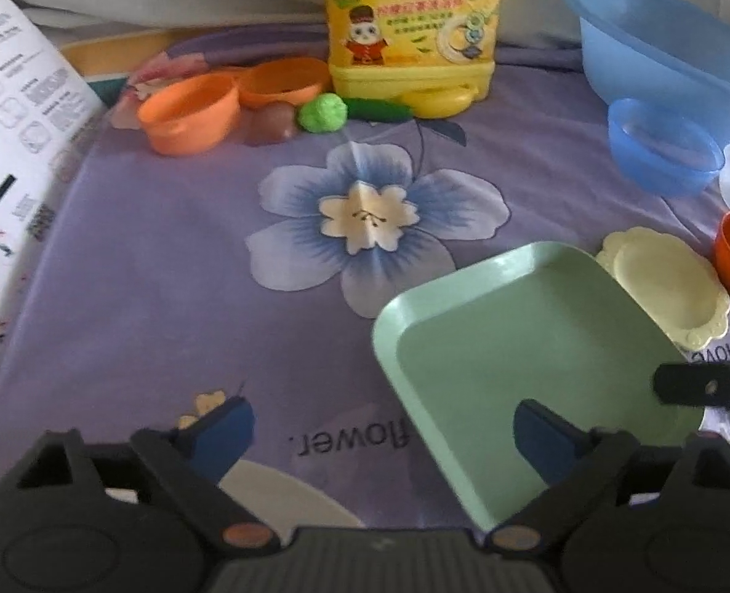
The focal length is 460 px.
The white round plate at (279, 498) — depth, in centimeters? 16.5 cm
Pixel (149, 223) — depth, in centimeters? 30.3 cm
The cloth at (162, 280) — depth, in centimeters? 26.8 cm
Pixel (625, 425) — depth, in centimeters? 18.8 cm
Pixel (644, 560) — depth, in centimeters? 4.7 cm
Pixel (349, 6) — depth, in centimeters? 31.4 cm
